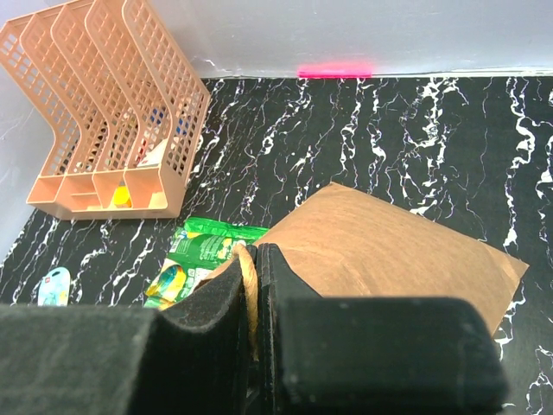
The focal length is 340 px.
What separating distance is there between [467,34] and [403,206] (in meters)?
0.32

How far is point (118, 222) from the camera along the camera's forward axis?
0.72m

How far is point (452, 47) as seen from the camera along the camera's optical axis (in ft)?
1.95

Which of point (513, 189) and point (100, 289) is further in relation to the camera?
point (100, 289)

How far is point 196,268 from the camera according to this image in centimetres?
56.9

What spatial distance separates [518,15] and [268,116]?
449 mm

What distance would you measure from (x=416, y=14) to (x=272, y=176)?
1.203ft

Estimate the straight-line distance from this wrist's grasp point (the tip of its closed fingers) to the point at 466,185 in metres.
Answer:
0.48

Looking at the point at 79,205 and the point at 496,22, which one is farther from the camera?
the point at 79,205

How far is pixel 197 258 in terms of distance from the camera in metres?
0.57

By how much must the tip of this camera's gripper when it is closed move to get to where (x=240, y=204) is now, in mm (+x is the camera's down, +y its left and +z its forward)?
(-28, 60, 489)

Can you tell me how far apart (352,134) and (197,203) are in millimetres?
326

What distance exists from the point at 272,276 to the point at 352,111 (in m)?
0.60

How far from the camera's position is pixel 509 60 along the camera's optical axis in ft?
1.89

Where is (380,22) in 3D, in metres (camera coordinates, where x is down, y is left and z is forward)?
(-0.332, -0.183, 0.595)

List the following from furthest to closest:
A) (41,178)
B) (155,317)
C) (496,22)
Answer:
(41,178) > (496,22) > (155,317)

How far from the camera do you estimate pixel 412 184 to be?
549 millimetres

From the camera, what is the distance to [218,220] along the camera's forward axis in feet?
2.09

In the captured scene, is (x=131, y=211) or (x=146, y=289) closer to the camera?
(x=146, y=289)

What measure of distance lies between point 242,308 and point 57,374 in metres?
0.08

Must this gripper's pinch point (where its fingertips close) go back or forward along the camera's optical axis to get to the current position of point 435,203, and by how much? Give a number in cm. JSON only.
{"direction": "forward", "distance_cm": 37.4}

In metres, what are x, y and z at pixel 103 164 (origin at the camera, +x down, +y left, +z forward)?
(-0.097, 0.368, 0.714)

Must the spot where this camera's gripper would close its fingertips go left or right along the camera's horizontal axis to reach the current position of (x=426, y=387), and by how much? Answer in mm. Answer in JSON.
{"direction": "right", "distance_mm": 21}

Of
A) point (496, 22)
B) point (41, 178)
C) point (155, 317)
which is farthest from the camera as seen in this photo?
point (41, 178)

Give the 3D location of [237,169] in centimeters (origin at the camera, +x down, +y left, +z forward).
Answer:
(-8.1, 7.9, 67.7)

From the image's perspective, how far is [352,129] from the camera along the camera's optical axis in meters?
0.63

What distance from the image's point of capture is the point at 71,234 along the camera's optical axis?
0.75 metres
